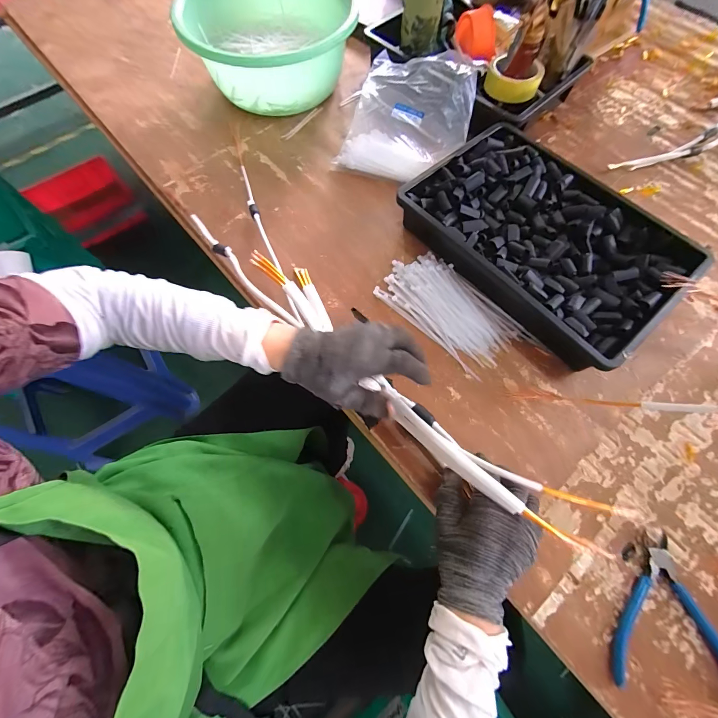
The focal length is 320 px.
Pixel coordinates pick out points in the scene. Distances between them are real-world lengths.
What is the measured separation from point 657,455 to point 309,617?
486 millimetres

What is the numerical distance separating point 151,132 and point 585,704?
5.437 feet

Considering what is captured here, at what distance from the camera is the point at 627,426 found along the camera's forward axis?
404 mm

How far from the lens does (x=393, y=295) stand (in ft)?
1.552

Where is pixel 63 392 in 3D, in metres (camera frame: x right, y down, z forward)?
(-1.030, 0.117, 1.112)

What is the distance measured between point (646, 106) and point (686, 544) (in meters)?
0.782

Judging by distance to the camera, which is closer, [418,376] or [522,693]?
[418,376]

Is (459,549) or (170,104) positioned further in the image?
(170,104)

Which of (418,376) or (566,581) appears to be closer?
(418,376)

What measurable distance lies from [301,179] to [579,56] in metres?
0.543

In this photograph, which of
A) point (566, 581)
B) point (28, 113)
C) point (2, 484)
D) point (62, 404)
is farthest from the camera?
point (28, 113)

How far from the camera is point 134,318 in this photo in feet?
1.019

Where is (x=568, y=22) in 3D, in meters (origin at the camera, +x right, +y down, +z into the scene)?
(0.352, -0.566, 0.537)

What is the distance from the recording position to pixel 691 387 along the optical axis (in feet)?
1.382

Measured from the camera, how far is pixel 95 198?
1.394 m

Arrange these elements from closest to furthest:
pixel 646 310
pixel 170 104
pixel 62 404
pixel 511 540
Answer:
1. pixel 511 540
2. pixel 646 310
3. pixel 170 104
4. pixel 62 404

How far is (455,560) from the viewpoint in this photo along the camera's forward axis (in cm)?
29.9

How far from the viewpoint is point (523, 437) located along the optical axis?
400 mm

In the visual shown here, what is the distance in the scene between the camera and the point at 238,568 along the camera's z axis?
1.295ft

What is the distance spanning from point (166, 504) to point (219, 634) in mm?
156

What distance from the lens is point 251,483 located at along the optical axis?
469 millimetres

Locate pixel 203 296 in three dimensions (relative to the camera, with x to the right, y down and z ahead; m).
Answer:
(-0.167, -0.067, 0.342)

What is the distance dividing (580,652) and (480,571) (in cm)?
15.6
